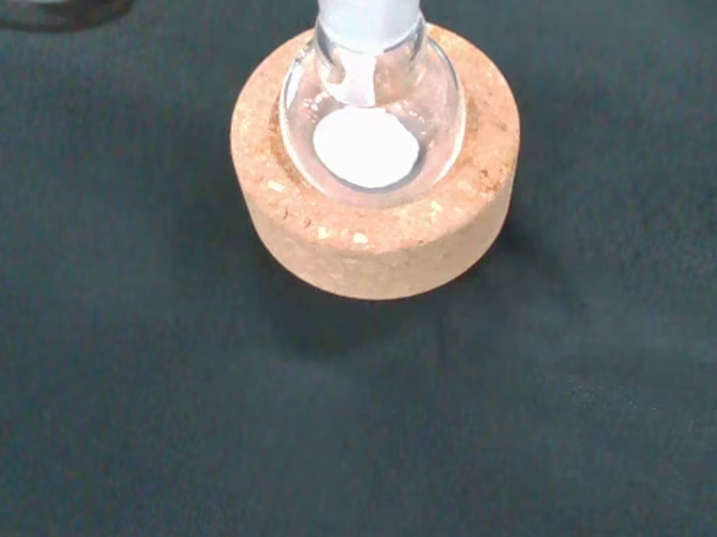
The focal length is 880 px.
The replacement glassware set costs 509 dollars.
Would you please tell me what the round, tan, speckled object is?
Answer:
It is a cork ring that holds a flask upright.
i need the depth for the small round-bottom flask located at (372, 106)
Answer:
222 millimeters, roughly.
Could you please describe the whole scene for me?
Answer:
A small clear glass flask sits in a round cork ring on a dark surface. There is a white substance inside the flask, and its neck is cut off by the top of the photo. Part of another object shows at the top left corner, and the rest of the surface is mostly empty.
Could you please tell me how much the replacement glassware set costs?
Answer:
509 dollars.
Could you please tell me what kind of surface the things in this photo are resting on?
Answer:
A plain, dark surface.
